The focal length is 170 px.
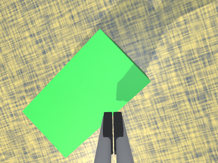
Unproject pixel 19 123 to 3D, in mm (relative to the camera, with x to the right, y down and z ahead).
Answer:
(-130, 61, 248)

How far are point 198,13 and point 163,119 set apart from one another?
5.17 inches

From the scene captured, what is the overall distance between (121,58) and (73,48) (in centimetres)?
11.2

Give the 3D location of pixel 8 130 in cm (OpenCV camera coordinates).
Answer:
(-14.9, 7.3, 25.2)

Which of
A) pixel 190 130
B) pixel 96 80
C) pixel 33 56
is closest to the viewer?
pixel 96 80

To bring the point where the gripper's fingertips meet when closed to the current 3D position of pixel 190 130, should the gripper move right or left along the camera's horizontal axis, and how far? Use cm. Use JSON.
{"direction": "right", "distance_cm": 9.8}

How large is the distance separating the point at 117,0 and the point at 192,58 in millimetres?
113

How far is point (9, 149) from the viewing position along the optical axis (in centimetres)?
25.6

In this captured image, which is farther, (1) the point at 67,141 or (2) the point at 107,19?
(2) the point at 107,19

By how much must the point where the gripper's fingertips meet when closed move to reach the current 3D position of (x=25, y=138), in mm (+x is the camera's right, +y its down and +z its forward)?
(-126, 59, 138)

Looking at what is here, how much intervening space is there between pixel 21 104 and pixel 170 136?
0.209m

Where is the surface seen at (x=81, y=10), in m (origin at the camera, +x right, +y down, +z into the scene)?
(-0.035, -0.089, 0.214)

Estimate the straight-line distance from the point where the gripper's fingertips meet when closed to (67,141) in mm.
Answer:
54

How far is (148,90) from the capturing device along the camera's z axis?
212mm

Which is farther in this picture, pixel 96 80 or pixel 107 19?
pixel 107 19

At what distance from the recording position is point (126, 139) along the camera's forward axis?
0.282 feet

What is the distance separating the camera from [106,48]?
0.128 metres

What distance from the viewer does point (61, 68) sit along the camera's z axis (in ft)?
0.746

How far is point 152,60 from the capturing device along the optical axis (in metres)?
0.207

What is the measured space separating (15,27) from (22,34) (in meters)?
0.014

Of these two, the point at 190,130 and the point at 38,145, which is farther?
the point at 38,145

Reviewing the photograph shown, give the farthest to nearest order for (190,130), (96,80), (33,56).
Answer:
(33,56)
(190,130)
(96,80)

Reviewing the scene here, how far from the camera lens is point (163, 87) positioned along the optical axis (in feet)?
0.686

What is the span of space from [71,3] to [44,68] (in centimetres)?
9.2

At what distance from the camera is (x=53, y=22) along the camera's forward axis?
0.222m

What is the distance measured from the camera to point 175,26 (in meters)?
0.199

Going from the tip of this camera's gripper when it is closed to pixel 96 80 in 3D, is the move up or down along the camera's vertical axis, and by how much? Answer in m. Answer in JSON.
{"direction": "up", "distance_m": 0.026}
